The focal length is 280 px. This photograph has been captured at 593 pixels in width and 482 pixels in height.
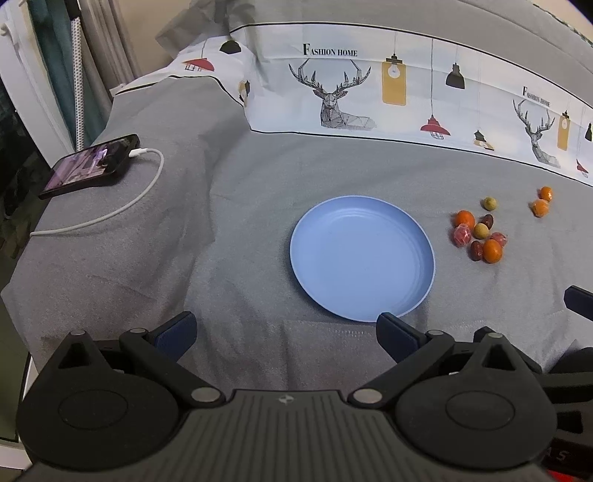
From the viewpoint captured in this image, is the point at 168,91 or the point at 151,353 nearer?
the point at 151,353

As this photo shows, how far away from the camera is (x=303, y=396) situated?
6.0cm

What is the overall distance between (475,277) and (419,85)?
469 millimetres

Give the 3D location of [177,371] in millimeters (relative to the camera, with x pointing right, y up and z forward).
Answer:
(-32, -36, 69)

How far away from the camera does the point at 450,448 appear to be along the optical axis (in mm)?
37

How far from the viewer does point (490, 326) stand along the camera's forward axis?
291 millimetres

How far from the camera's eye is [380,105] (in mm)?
555

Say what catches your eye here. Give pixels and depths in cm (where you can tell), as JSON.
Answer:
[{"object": "grey bed cover", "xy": [229, 207], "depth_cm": 41.6}, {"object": "blue plate", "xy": [361, 260], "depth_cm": 36.3}, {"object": "phone", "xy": [90, 165], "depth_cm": 25.1}, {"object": "white cable", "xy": [106, 217]}]

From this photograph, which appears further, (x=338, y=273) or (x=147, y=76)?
(x=147, y=76)

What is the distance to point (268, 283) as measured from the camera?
1.145ft

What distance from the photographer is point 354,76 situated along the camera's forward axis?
0.54 m

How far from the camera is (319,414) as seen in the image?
5.4 centimetres

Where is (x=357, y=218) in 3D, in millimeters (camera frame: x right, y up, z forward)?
(102, 41, 398)

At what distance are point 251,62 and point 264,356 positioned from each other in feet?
1.97

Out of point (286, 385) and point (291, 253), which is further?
point (291, 253)

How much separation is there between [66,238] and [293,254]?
0.27 metres

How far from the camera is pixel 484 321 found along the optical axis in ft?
0.97

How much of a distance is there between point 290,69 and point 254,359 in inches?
23.36
